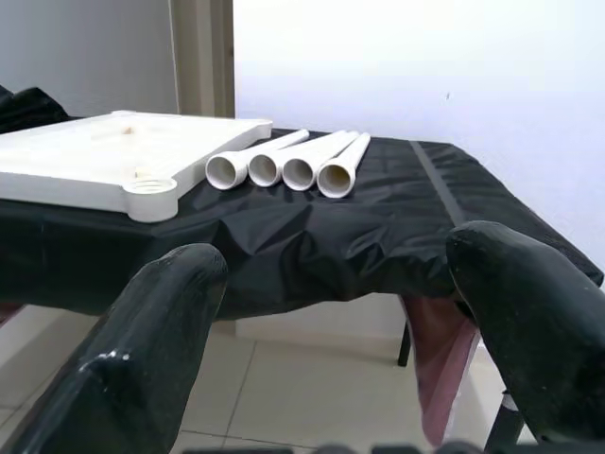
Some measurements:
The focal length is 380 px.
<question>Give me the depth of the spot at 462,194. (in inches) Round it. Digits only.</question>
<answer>20</answer>
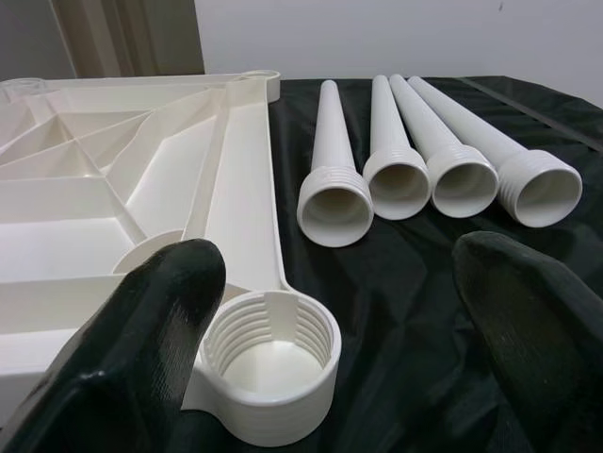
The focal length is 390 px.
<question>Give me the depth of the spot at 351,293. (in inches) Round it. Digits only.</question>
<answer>8</answer>
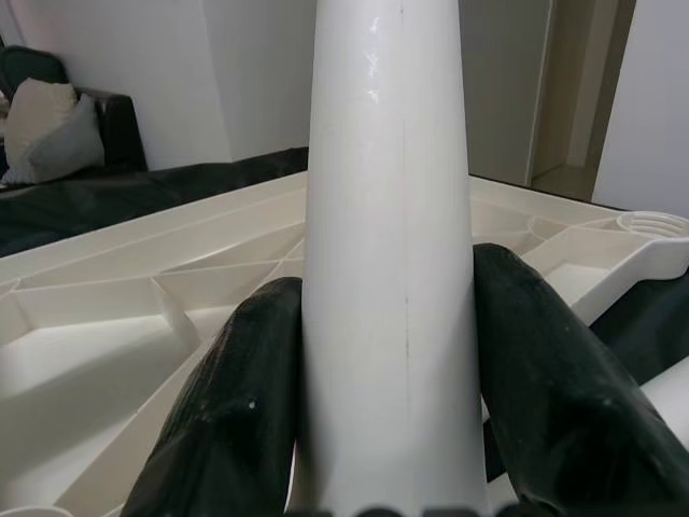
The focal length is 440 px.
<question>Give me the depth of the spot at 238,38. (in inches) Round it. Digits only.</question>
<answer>32</answer>
